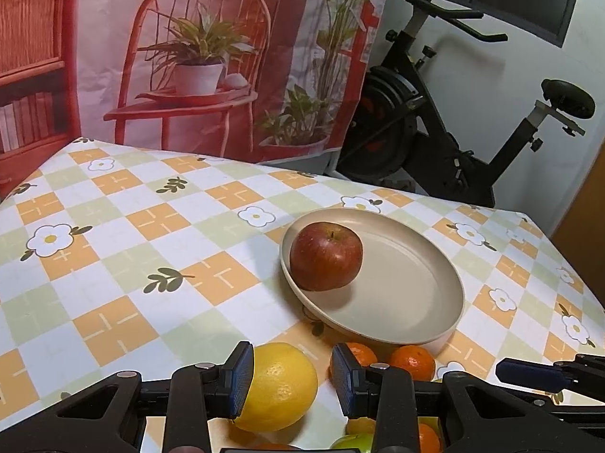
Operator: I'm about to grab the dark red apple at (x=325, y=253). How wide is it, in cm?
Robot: I'd estimate 6 cm.
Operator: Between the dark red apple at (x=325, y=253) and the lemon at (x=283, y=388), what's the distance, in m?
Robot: 0.13 m or so.
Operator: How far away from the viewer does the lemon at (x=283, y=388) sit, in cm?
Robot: Roughly 20 cm.
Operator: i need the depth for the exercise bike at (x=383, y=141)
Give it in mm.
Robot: I'd say 1357 mm.
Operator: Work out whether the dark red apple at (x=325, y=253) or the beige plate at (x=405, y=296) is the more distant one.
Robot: The beige plate, it's more distant.
